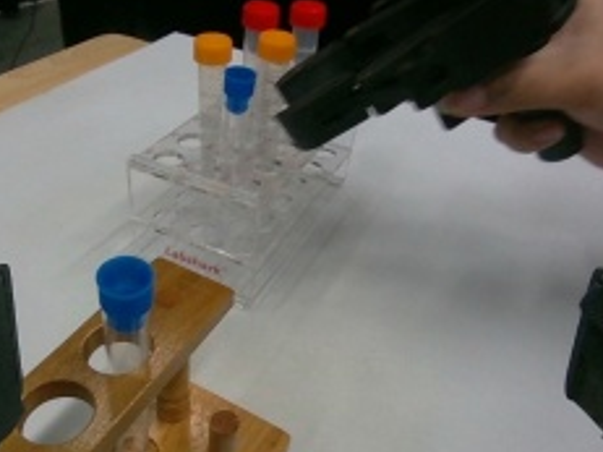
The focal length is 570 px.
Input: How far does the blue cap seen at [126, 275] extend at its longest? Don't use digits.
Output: two centimetres
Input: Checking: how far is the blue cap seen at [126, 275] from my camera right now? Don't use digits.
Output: sixteen centimetres
